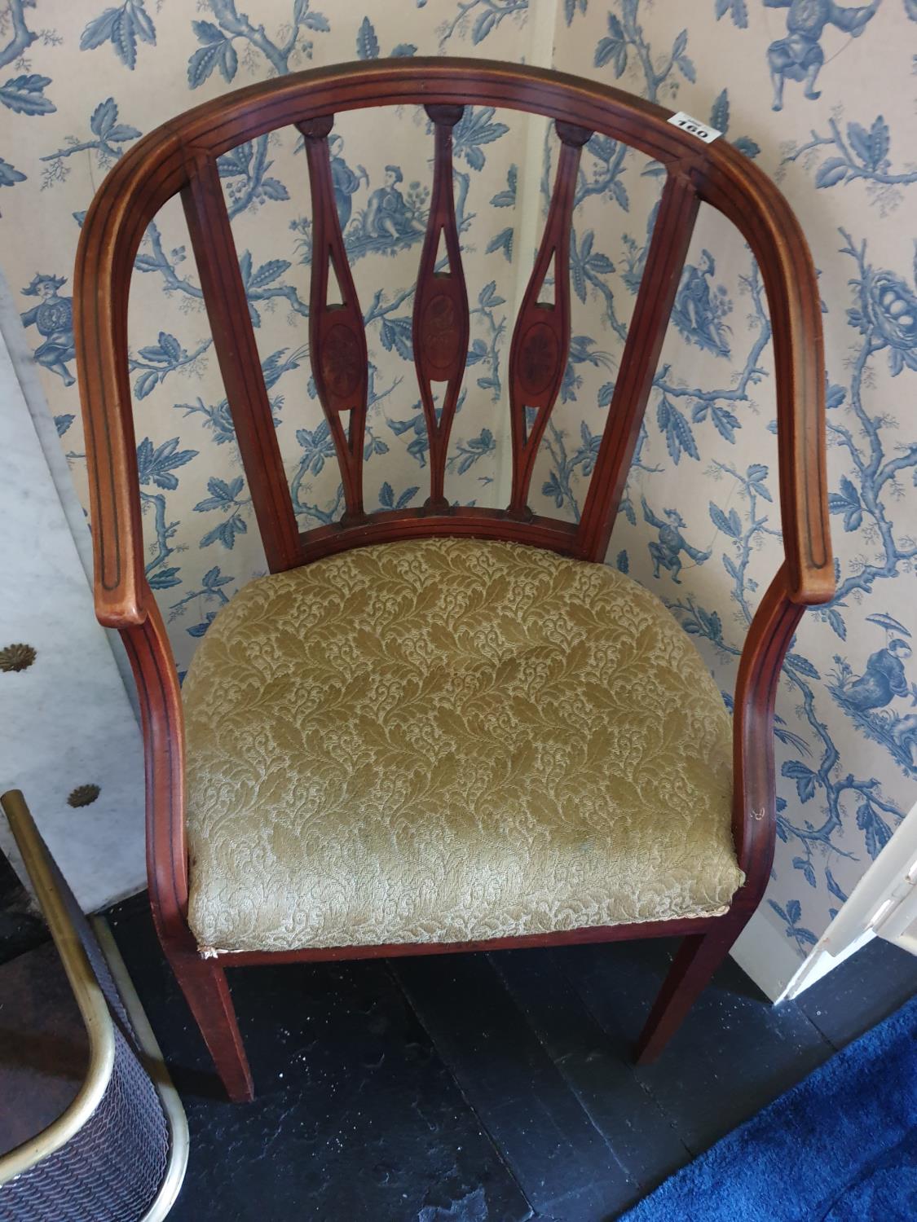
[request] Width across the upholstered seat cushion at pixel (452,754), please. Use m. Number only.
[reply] 0.48
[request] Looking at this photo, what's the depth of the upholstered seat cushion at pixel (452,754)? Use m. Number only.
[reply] 1.20
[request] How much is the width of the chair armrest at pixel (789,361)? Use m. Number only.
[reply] 0.04
